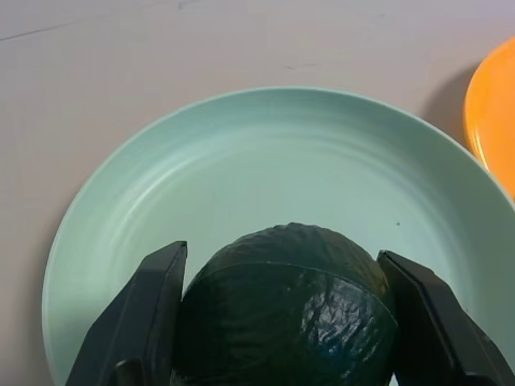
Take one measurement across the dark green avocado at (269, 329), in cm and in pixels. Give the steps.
Physical size ≈ 5.0 cm
Edges: (178, 321), (395, 340)
Size in the image = √((395 − 178)² + (340 − 321)²) = 218 px
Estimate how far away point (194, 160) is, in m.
0.218
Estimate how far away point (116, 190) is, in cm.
20.0
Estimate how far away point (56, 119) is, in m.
0.240
